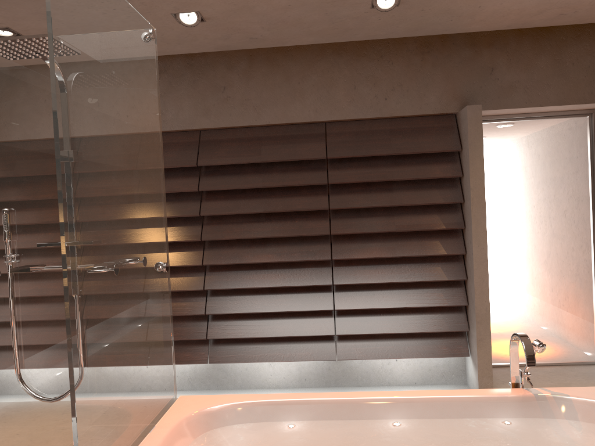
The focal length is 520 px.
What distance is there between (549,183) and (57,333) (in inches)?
142

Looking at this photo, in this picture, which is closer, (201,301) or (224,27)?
(224,27)

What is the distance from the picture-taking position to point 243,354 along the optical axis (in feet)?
12.9

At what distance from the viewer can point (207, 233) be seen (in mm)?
3934

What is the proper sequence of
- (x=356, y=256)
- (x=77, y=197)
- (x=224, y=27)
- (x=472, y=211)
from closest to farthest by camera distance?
(x=77, y=197) → (x=224, y=27) → (x=472, y=211) → (x=356, y=256)

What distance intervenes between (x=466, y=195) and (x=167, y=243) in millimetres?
2252

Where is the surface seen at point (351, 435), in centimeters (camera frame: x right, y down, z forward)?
(22, 86, 208)

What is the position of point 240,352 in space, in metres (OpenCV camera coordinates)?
(-0.44, 0.99, 3.96)

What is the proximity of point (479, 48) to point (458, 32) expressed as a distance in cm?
33

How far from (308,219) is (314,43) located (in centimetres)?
127

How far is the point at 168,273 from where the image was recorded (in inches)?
93.3

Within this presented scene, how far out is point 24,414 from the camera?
2.46 metres

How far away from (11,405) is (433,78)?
132 inches

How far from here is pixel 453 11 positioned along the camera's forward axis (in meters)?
3.15

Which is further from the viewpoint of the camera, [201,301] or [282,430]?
[201,301]

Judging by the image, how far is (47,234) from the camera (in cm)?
242

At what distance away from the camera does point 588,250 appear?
13.3ft

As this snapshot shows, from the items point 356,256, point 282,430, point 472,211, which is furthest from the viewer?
point 356,256

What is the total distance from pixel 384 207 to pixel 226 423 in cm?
216

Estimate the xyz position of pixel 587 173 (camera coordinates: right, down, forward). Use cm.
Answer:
(226, -38, 403)

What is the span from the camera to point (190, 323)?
4005 mm

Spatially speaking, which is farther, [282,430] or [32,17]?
[32,17]

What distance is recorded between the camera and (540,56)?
3756mm
